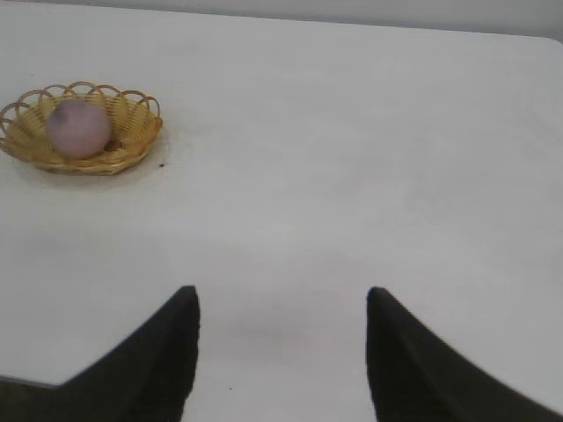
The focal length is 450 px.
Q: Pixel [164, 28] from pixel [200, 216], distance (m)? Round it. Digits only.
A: 0.36
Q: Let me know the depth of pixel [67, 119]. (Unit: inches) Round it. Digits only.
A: 17
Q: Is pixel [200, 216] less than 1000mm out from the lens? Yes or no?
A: Yes
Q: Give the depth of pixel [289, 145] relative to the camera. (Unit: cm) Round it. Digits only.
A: 48
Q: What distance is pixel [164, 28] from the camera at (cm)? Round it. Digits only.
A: 65
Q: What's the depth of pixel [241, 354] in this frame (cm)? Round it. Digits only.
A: 33
